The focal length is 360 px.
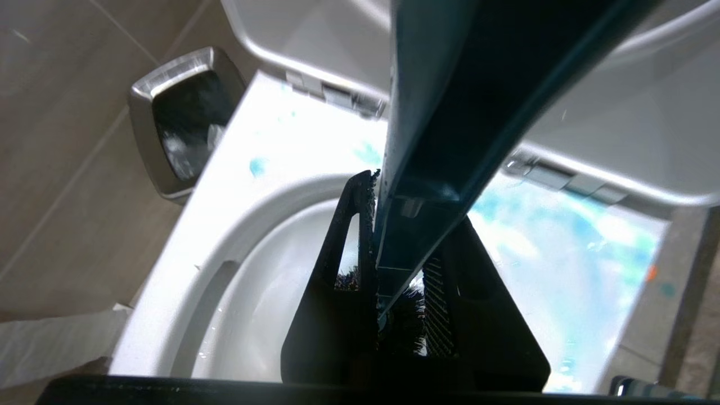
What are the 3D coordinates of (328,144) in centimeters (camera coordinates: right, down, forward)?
(-3.2, -5.7, 35.3)

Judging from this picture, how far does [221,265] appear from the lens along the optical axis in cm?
35.2

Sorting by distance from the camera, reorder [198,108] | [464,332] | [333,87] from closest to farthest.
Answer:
1. [464,332]
2. [333,87]
3. [198,108]

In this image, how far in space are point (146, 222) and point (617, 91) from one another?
772 mm

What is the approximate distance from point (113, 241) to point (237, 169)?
1.558ft

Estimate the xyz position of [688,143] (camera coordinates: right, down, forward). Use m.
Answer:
(0.209, -0.037, 0.227)

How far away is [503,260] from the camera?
0.999 feet

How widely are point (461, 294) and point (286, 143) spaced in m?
0.30

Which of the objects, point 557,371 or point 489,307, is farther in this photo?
point 557,371

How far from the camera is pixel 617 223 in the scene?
0.30 metres

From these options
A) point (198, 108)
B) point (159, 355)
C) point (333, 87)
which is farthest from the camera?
point (198, 108)

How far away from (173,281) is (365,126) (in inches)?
9.09

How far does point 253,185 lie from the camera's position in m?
0.35

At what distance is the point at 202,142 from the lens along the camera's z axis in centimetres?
59.3

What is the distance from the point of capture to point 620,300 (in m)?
0.28

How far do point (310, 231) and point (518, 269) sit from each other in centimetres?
22.0

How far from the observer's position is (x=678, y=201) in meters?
0.26

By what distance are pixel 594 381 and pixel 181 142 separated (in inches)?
24.28

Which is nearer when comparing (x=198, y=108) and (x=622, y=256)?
(x=622, y=256)

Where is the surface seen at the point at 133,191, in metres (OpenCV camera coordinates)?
(-0.444, -0.020, 0.694)

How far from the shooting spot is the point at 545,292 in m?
0.29

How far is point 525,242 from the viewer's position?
306mm

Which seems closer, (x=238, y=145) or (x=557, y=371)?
(x=557, y=371)
